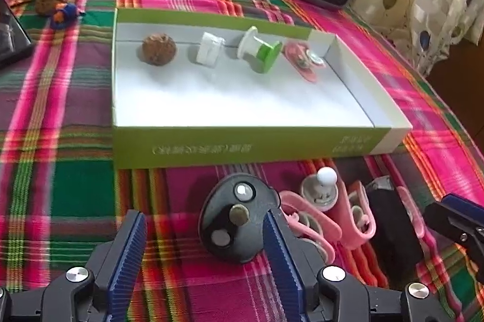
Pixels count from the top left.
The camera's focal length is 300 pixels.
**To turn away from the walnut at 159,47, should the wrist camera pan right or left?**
right

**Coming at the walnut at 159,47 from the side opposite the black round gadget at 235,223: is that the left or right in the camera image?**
left

